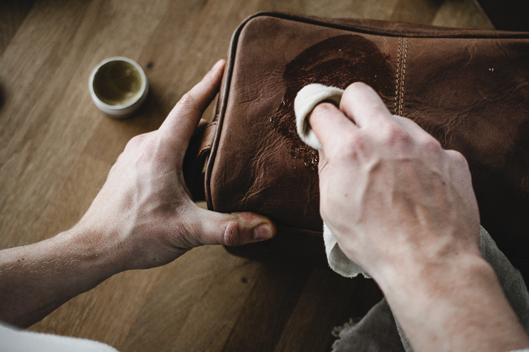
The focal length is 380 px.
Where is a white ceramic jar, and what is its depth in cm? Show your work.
Pixel: (118, 86)
Opposite edges: (110, 58), (127, 116)
Size in pixels = sqrt((127 - 110)**2 + (116 - 58)**2) = 60 px
Actual size ~ 6.0 cm
Depth = focal length * actual size / size in pixels = 380 * 6.0 / 60 = 38.0 cm
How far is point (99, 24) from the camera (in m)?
0.420
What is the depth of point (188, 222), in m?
0.258
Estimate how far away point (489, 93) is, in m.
0.241
